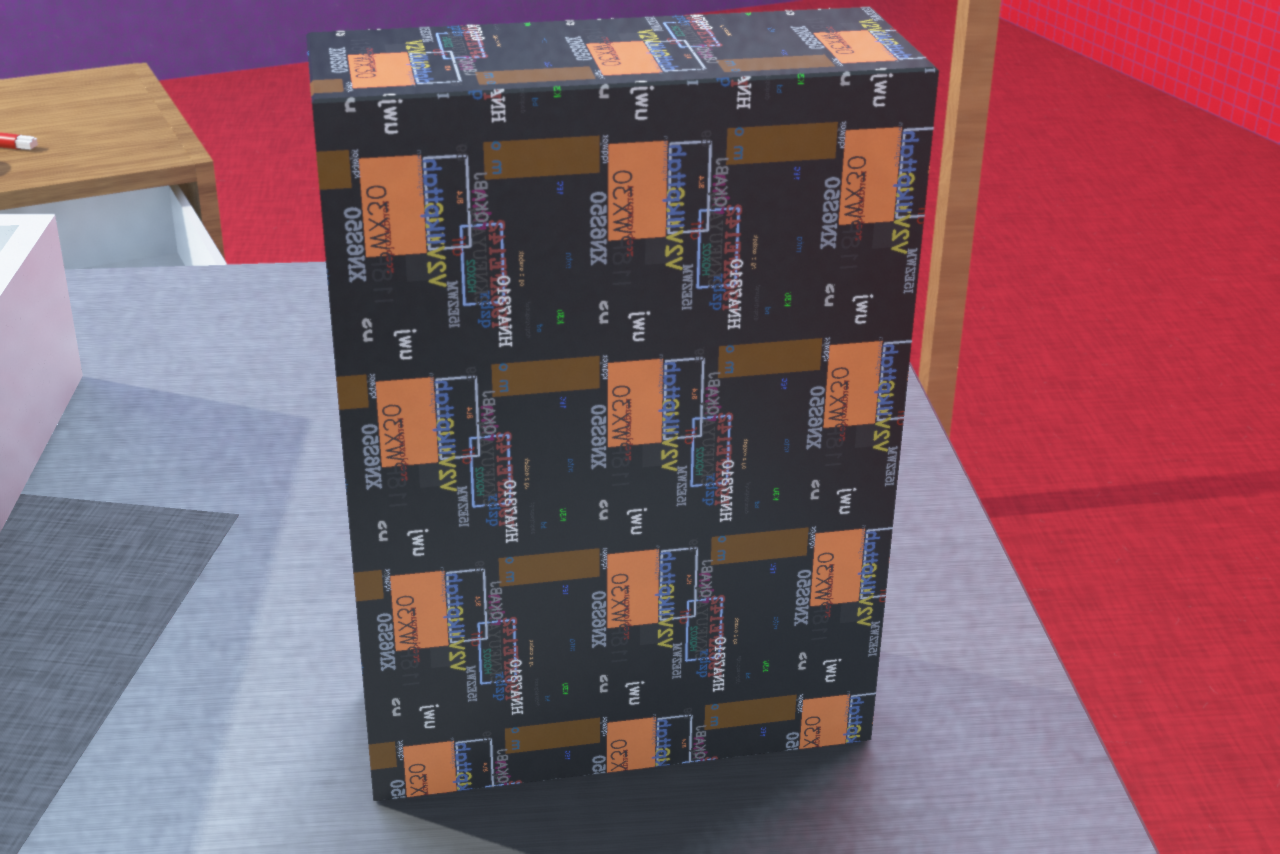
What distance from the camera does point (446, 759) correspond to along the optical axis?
1.648 ft

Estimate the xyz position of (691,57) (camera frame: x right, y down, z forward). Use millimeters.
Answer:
(13, -93, 428)

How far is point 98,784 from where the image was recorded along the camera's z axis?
1.676 ft

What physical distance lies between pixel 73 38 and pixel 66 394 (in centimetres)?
283.5

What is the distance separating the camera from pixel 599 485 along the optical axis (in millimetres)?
465

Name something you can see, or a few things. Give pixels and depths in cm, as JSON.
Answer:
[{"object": "box", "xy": [619, 380], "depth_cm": 45.0}]

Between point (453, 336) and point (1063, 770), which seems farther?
point (1063, 770)

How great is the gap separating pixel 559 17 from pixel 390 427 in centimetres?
340.3

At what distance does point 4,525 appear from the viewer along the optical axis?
63.2cm

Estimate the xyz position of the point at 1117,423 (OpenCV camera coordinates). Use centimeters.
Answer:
(63.1, -0.5, 224.7)

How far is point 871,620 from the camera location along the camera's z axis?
19.97 inches

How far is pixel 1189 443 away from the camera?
2204 millimetres

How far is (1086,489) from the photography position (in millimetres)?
2103

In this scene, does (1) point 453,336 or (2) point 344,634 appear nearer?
(1) point 453,336

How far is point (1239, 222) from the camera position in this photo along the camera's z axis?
2.84 m

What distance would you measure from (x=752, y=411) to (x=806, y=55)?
9.6cm

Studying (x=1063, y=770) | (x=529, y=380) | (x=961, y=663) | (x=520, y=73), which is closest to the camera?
(x=520, y=73)

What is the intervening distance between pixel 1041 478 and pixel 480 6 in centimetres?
198.0
